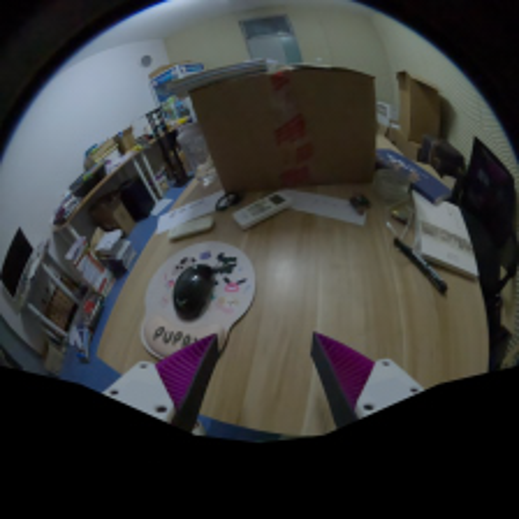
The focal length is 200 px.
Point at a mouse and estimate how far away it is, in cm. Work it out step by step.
Location: (193, 288)
Edge pixels: (174, 291), (212, 291)
Span in pixels = 212 - 174 = 38 px
True span ≈ 6.3 cm
Depth = focal length * true span / span in pixels = 200 * 6.3 / 38 = 33.2 cm
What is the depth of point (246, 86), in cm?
30.4
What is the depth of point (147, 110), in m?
2.229
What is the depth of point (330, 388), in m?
0.094
